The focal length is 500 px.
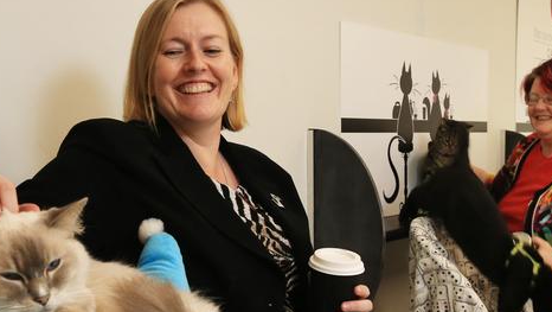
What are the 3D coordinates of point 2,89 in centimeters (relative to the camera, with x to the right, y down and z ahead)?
(-53, -13, 98)

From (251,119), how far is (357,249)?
0.50 metres

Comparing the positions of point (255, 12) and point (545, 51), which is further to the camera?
point (545, 51)

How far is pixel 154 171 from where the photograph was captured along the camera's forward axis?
843 mm

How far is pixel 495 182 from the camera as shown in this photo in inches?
78.0

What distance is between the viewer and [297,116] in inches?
63.1

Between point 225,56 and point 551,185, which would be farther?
point 551,185

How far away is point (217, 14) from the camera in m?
1.03

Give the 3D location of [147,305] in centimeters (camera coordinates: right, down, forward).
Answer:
(-13, 16, 52)

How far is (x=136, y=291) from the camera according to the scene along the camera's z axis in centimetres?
54

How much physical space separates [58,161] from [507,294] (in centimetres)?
117

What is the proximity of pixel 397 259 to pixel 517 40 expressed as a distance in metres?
1.42

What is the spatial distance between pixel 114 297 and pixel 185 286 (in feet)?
0.35

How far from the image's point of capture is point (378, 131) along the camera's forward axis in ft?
6.22

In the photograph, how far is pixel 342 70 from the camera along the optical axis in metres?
1.74

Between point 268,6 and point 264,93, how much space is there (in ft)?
0.83

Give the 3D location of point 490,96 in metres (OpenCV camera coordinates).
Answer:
(1.08, -0.30, 2.55)

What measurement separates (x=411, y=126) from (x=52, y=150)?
56.3 inches

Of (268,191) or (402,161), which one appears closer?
(268,191)

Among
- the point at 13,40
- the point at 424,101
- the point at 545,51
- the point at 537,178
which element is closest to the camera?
the point at 13,40

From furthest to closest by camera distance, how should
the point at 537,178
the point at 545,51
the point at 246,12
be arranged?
the point at 545,51
the point at 537,178
the point at 246,12

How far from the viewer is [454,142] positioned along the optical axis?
1.83 metres

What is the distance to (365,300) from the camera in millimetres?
950
